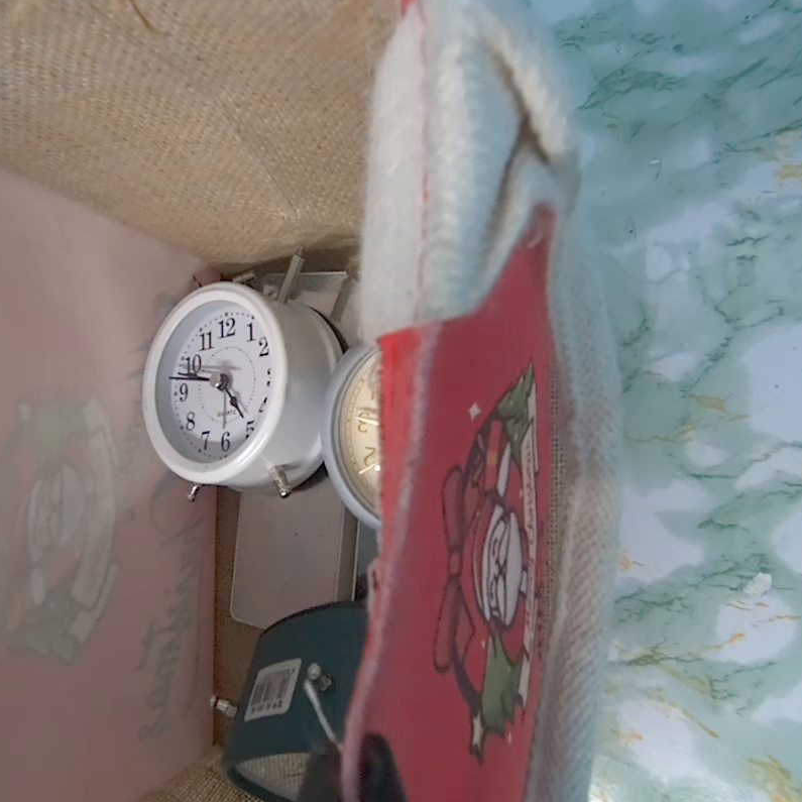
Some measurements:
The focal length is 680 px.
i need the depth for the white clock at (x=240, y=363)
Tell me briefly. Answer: Depth: 29.2cm.
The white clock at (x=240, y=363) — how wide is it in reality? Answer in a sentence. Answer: It's about 8.1cm across.
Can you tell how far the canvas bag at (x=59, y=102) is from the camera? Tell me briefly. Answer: Around 18.4cm.
